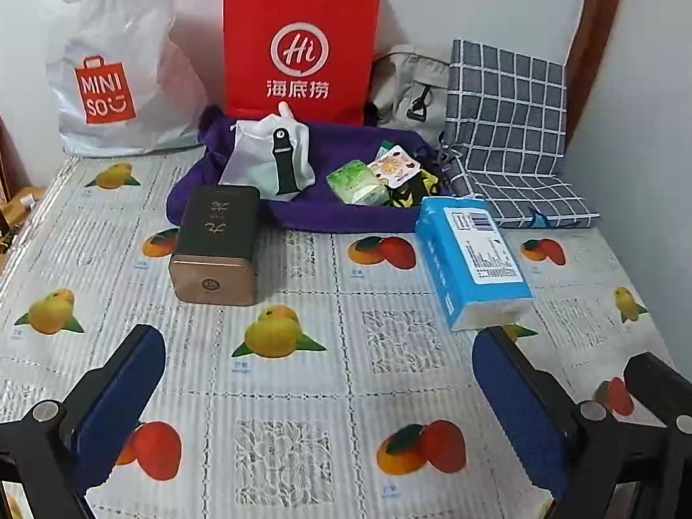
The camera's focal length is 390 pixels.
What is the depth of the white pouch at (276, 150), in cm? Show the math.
True size ≈ 10.2 cm
Edge pixels: (235, 140), (307, 159)
Apparent size = √((307 - 235)² + (159 - 140)²) = 74 px
Depth = focal length × true size / apparent size = 390 × 10.2 / 74 = 53.8 cm
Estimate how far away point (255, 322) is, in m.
0.374
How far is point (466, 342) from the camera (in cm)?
37.4
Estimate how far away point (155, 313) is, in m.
0.364
